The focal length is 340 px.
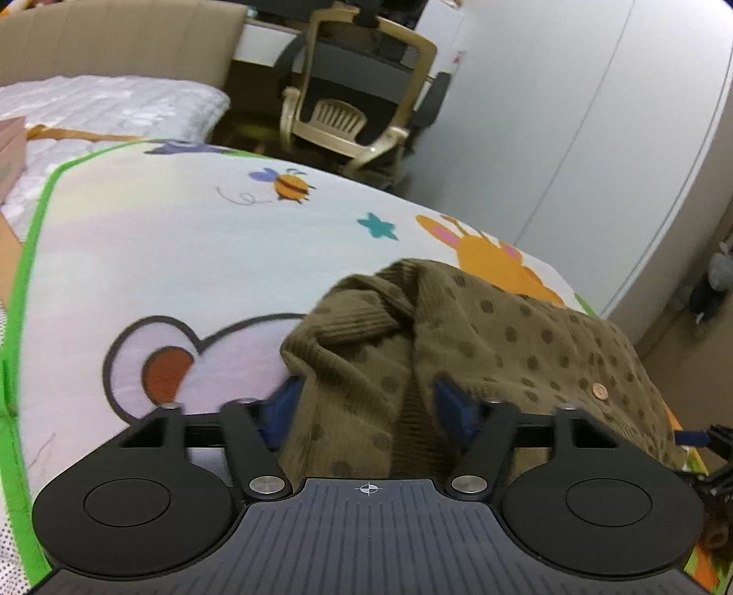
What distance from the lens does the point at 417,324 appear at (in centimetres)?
18.1

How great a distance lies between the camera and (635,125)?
24.37 inches

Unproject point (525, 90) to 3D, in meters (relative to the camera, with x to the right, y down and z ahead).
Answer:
(0.562, -0.738, 0.969)

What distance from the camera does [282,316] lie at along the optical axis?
0.674ft

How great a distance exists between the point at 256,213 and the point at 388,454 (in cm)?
23.2

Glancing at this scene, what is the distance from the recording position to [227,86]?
120.7cm

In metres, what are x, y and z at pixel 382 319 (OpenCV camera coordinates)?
(0.008, 0.011, 0.182)

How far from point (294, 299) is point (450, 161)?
4.347ft

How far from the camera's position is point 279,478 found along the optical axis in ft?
0.203

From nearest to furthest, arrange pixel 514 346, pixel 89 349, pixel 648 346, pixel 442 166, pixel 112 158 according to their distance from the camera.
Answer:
1. pixel 89 349
2. pixel 514 346
3. pixel 112 158
4. pixel 648 346
5. pixel 442 166

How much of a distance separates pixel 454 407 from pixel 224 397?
10.4 cm

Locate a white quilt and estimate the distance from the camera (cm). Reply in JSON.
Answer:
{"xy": [109, 106], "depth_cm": 48.6}

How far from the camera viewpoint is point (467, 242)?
0.416m

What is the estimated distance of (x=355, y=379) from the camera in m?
0.149

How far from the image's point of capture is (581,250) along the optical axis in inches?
31.95

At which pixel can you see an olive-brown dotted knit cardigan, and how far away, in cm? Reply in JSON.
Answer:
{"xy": [482, 339], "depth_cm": 17.4}

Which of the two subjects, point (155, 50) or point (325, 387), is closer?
point (325, 387)

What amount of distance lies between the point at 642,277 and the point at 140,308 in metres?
0.988

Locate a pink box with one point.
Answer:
[11, 151]

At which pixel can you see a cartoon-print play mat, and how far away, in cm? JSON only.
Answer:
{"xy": [192, 256], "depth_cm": 21.3}

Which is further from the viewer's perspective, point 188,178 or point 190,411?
point 188,178

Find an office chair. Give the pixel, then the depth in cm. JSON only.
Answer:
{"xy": [361, 92], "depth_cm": 114.1}

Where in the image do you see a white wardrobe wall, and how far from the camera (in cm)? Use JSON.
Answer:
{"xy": [572, 114], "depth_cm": 80.5}
